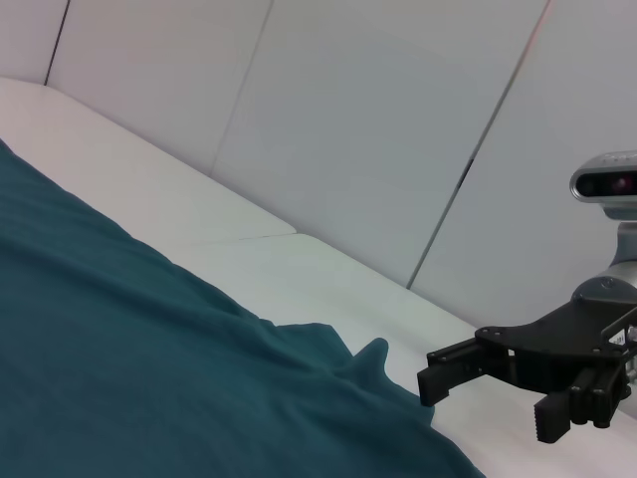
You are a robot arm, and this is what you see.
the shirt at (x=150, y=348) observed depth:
0.442 metres
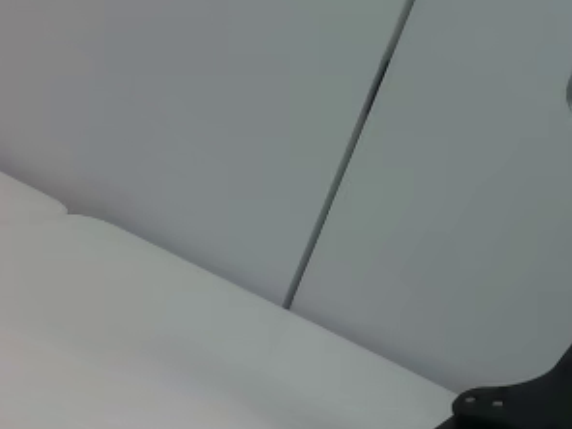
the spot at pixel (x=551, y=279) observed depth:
0.845 metres
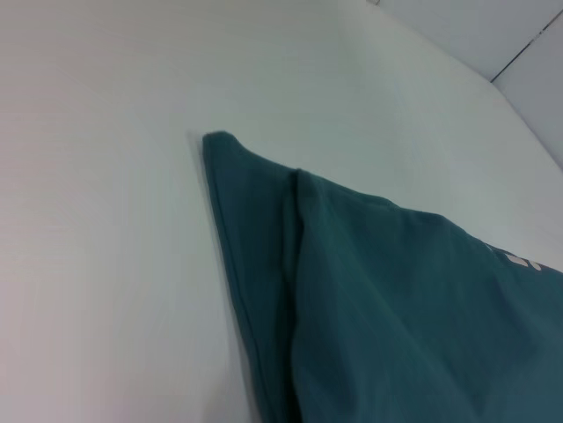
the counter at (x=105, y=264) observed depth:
0.247 metres
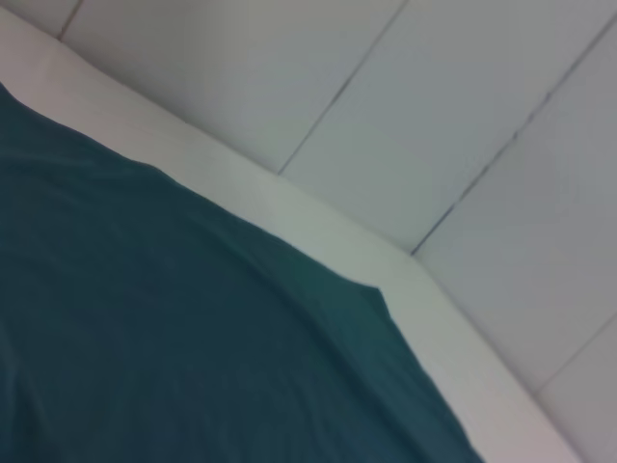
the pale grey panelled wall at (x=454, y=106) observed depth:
1.074 metres
